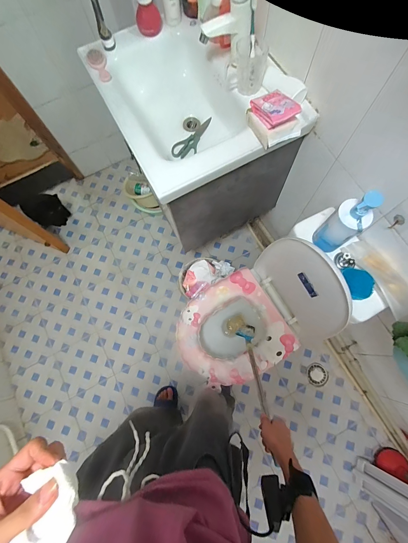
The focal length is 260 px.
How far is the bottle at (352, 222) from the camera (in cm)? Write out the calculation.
Edge pixels: (320, 249), (378, 191)
True size ≈ 20.1 cm
Size in pixels = sqrt((378 - 320)^2 + (249 - 191)^2) = 82 px
Distance = focal length * true size / size in pixels = 260 * 20.1 / 82 = 63.7 cm
